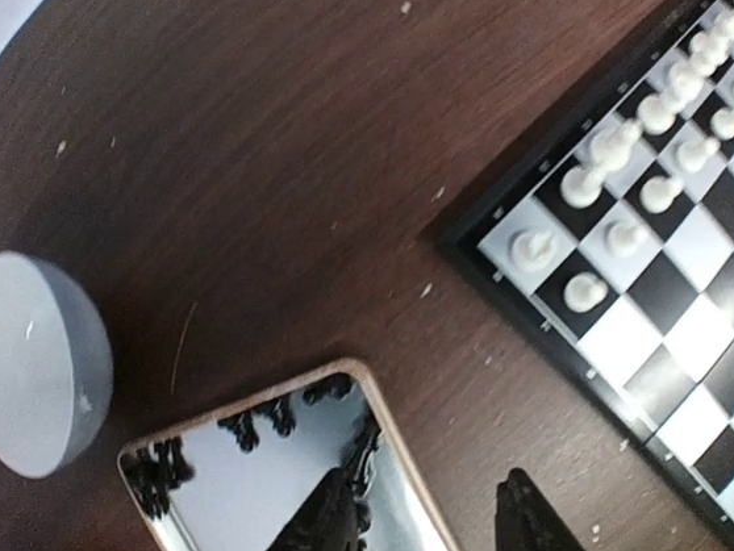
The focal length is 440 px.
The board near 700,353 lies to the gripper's right.
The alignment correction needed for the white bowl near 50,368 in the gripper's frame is 177 millimeters left and 25 millimeters down.
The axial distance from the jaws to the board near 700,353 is 89 millimeters.
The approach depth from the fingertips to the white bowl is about 56 millimeters.
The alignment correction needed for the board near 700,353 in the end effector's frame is 136 millimeters right and 32 millimeters down.
